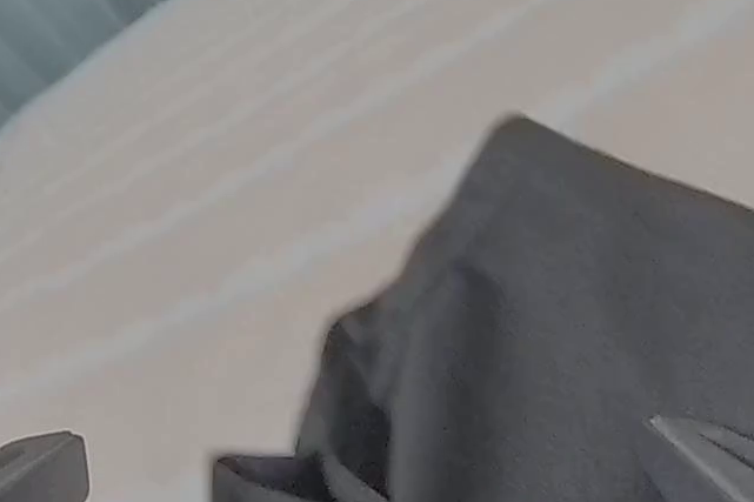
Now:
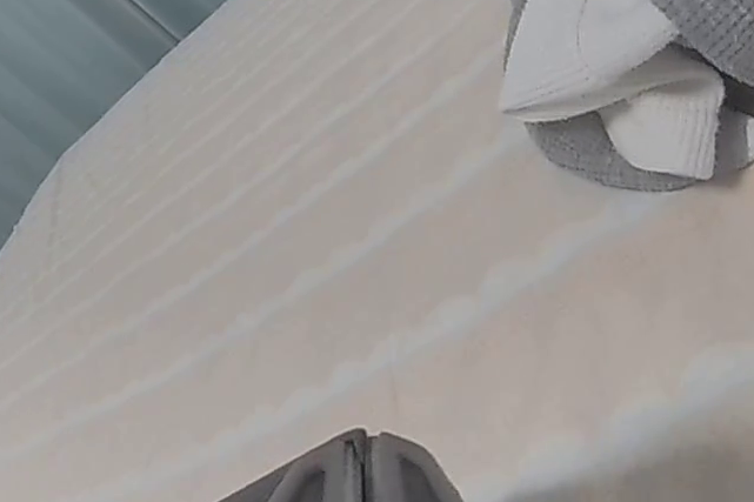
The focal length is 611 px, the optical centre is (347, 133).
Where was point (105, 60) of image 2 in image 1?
[89, 18]
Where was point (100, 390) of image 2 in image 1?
[11, 370]
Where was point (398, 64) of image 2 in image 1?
out of view
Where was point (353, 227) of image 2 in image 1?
[487, 120]
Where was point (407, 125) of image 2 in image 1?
out of view
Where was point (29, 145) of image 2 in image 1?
out of view
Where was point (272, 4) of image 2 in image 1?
out of view
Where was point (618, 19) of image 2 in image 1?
out of view
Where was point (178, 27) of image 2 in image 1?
out of view
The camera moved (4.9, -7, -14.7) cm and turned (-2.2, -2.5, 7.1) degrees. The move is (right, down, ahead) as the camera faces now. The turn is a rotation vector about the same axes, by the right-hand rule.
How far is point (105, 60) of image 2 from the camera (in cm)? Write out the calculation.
Same point in image 1: (89, 18)
Lens distortion: too large to triangulate
Depth by eye ≈ 166.5 cm
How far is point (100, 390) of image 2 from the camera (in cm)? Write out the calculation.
Same point in image 1: (11, 370)
Lens distortion: too large to triangulate
Depth by eye ≈ 43.1 cm
